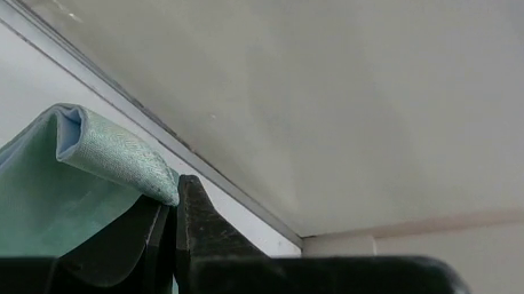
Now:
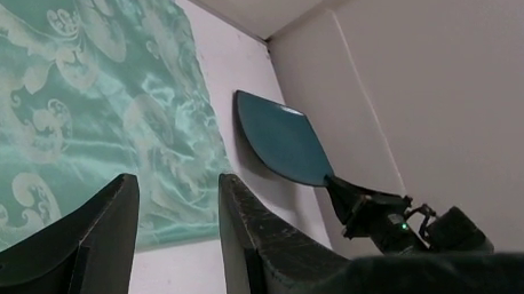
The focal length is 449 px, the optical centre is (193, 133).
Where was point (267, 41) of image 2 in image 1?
[303, 239]
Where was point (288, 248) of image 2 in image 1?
on the gripper
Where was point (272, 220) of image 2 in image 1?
on the gripper
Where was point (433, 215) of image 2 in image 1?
out of view
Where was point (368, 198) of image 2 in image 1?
out of view
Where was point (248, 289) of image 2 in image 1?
on the gripper
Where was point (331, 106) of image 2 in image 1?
out of view
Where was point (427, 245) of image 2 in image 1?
out of view
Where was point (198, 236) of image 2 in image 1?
out of view
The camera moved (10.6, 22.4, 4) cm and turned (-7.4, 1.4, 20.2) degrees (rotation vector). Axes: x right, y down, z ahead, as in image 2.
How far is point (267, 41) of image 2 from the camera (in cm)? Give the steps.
Match in image 1: (303, 239)
Lens distortion: small
Corrected for the turn = (303, 239) rotated by (7.4, -1.4, -20.2) degrees = (309, 139)
Parallax in y = 139 − 41 = 98 px
Pixels from centre = 139 − 133 = 6 px
Depth = (focal length × move down − pixels from centre × move ahead) / parallax = (449 × 22.4 − 6 × 4) / 98 = (10057.6 − 24) / 98 = 10033.6 / 98 = 102.4 cm
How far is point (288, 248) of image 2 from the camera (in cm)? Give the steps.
Match in image 1: it moves with the camera, so can't triangulate
Estimated depth ≈ 8.3 cm
